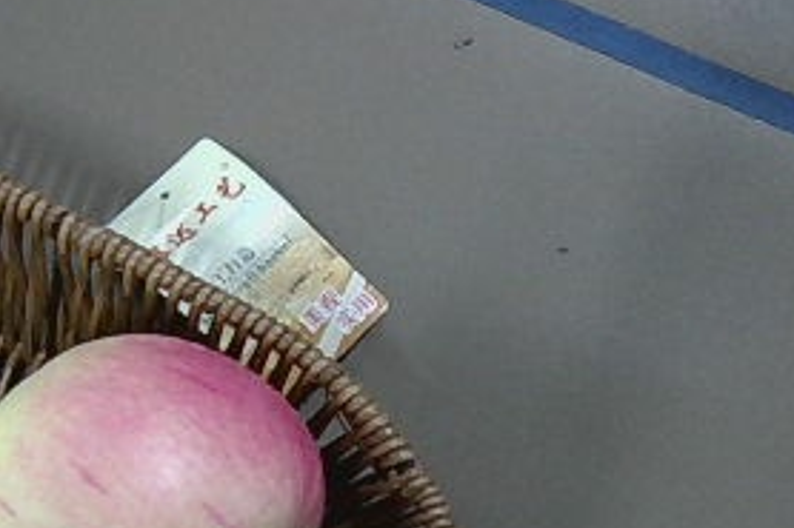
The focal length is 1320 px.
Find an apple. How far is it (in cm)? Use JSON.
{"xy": [147, 483], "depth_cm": 27.4}
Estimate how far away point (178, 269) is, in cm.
32.0
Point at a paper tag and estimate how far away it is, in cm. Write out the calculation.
Position in the image: (209, 212)
Opposite edges: (155, 180), (381, 313)
Size in the image = sqrt((381 - 155)**2 + (313 - 180)**2) = 262 px
True size ~ 7.3 cm
Distance = focal length * true size / size in the image = 1320 * 7.3 / 262 = 36.8 cm
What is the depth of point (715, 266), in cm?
35.9
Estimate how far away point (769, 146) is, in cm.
36.1
